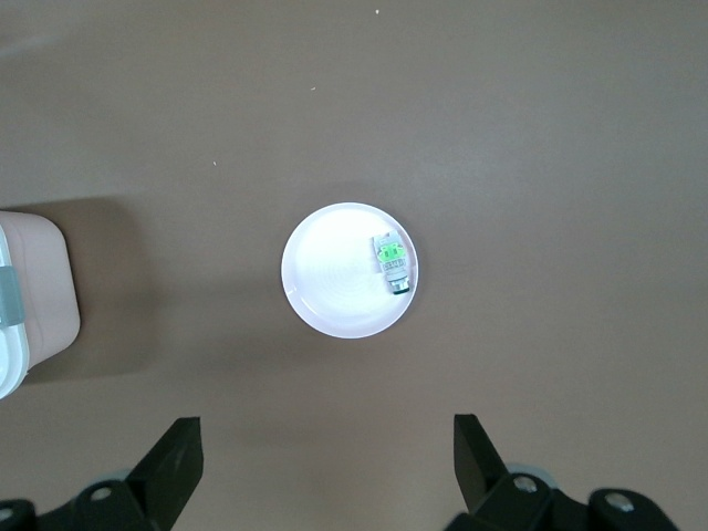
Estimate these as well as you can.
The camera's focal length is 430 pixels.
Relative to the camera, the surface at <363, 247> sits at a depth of 0.583 m.
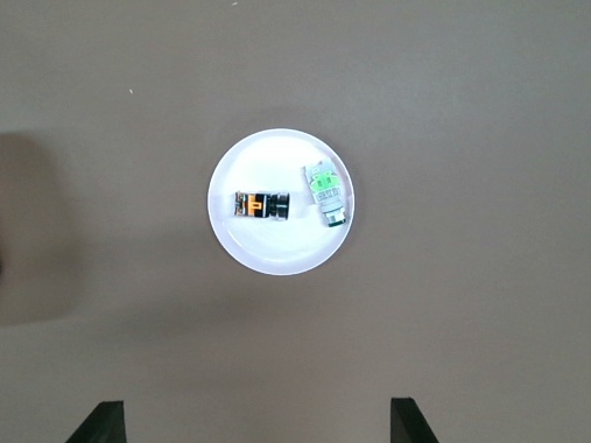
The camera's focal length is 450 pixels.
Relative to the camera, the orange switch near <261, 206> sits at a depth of 0.550 m.
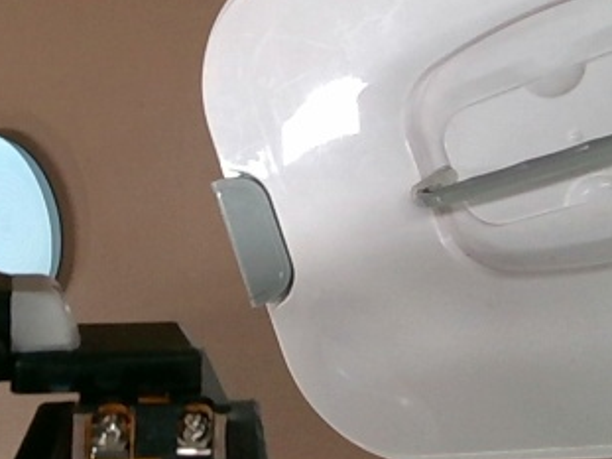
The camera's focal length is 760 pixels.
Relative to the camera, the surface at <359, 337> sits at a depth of 0.358 m.
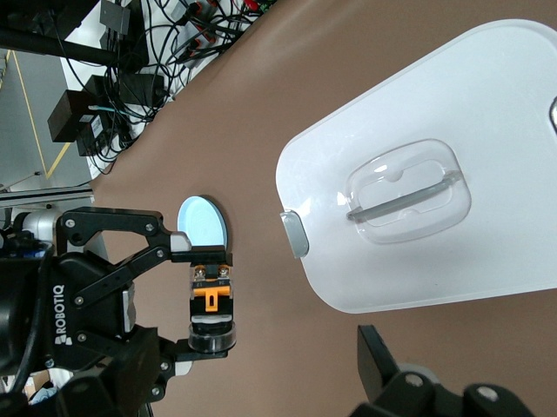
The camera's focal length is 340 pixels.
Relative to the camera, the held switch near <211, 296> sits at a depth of 0.246 m.
